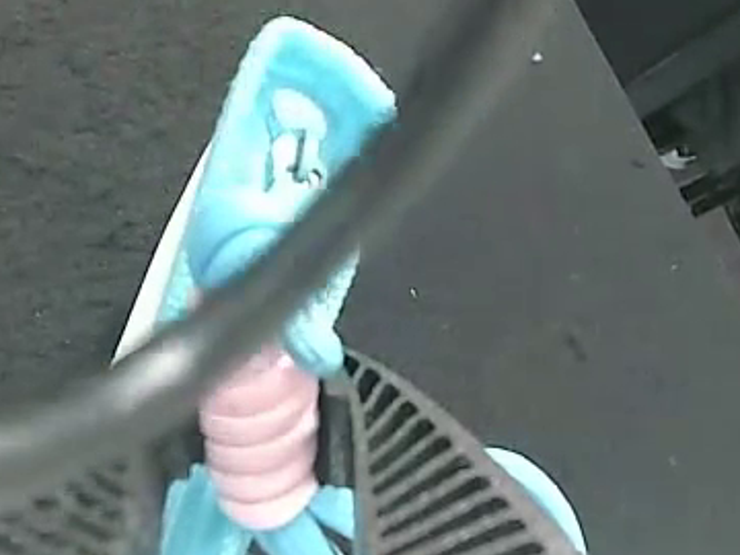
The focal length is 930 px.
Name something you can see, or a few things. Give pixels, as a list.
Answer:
- blue pouch [288, 140]

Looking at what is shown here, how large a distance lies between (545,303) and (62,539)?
0.38m

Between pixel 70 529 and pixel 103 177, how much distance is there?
28.3 centimetres

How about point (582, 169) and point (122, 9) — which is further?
point (582, 169)

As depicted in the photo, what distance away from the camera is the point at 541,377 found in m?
0.44

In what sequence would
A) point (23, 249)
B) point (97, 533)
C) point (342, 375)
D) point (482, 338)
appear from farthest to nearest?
point (482, 338)
point (23, 249)
point (342, 375)
point (97, 533)

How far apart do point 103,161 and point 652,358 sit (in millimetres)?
283

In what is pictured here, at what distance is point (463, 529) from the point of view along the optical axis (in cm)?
9.5

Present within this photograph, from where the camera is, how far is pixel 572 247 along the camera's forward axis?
0.47 m

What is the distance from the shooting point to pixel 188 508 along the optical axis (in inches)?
5.58

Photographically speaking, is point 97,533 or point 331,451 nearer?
point 97,533

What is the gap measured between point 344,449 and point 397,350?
0.28 m

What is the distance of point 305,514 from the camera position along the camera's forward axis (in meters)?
0.13

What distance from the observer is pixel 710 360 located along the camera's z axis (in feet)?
1.63

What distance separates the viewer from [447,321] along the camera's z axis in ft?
1.38

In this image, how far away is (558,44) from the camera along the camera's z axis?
20.64 inches

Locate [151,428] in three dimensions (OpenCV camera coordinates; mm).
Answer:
(-25, 17, 105)

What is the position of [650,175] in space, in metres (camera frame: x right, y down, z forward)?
(0.155, -0.057, 0.524)
